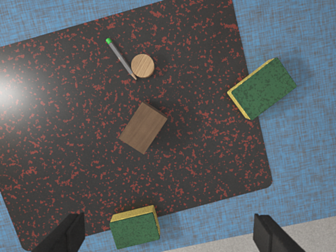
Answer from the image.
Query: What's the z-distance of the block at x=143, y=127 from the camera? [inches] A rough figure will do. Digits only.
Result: 16
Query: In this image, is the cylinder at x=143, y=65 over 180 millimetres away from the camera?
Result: yep
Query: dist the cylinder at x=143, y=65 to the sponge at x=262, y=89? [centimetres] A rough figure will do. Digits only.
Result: 21
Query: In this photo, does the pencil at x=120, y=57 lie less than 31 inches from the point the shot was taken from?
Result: yep
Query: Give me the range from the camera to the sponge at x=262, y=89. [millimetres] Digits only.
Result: 430
